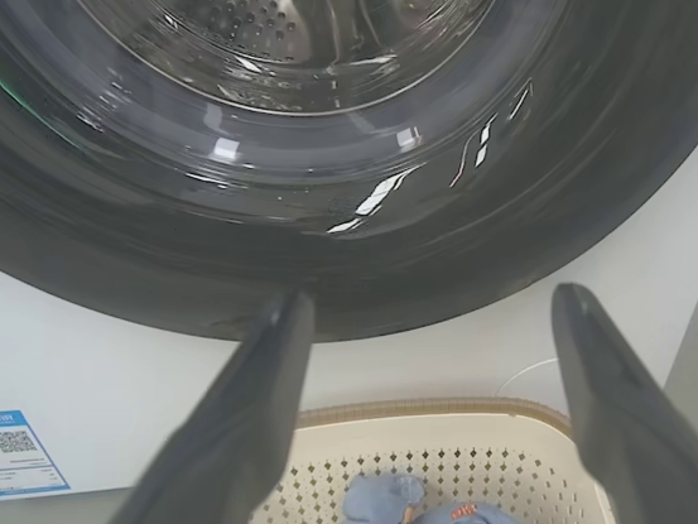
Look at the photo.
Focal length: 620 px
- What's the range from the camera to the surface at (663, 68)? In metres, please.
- Depth: 0.290 metres.
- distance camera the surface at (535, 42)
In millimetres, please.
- The camera is 327 millimetres from the surface at (535, 42).
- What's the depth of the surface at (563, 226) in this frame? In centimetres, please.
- 34.3 centimetres.
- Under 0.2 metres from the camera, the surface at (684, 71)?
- no
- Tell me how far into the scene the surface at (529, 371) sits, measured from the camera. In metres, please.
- 0.490 metres.
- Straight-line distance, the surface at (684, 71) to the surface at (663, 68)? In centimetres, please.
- Looks like 1.1 centimetres.
